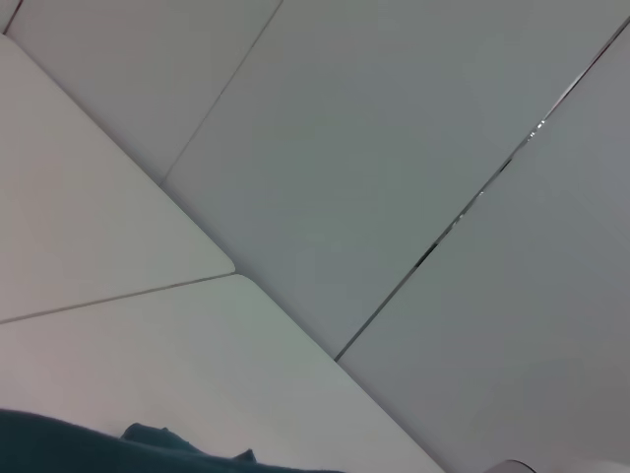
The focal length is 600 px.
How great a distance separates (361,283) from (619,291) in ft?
1.028

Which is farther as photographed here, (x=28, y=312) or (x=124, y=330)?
(x=124, y=330)

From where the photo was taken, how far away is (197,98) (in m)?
0.914

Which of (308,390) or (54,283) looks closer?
(54,283)

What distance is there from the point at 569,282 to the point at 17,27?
37.54 inches

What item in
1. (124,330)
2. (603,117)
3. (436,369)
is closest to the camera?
(124,330)

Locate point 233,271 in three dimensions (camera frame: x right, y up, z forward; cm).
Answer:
(-10.8, -4.5, 86.1)

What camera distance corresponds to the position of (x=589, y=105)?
27.84 inches

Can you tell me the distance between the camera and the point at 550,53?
71.9 cm

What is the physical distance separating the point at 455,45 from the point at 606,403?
471mm

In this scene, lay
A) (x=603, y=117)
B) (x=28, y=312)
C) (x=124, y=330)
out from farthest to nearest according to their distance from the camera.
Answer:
1. (x=603, y=117)
2. (x=124, y=330)
3. (x=28, y=312)

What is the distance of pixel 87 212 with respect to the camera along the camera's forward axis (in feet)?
2.384

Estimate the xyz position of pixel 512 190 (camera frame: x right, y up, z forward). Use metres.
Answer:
(0.252, 0.062, 0.745)

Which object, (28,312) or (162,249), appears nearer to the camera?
(28,312)

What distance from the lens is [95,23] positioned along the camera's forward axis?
38.13 inches

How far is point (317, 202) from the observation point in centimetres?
84.6

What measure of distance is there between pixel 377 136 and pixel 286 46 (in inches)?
7.37

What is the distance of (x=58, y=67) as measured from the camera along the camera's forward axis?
1003 mm

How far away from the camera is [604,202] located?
0.706 meters

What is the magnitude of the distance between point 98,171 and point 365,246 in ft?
1.264

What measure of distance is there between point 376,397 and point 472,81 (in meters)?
0.436

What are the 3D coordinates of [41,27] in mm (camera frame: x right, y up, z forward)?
(-444, 355, 1007)

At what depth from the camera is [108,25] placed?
96.0 cm
